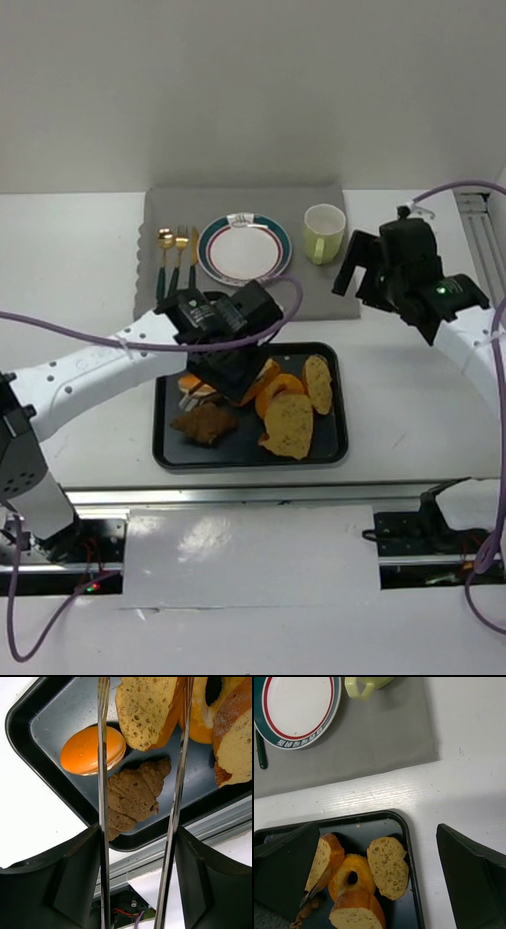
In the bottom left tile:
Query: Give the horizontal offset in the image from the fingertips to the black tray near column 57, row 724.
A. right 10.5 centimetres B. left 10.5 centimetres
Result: B
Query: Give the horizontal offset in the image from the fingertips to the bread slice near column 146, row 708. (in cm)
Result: right 0.5 centimetres
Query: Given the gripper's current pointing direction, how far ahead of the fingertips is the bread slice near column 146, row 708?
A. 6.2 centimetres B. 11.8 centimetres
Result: B
